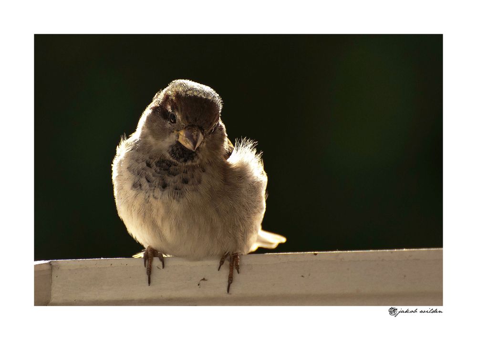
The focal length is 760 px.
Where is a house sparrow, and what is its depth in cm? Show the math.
Pixel: (190, 182)
Edges: (157, 94), (228, 291)
Size in pixels = √((228 − 157)² + (291 − 94)²) = 209 px
Real size ≈ 9.5 cm
Depth = focal length × real size / size in pixels = 760 × 9.5 / 209 = 34.5 cm
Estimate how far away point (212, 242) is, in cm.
34.6
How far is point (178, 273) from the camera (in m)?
0.310
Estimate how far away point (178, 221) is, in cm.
33.5
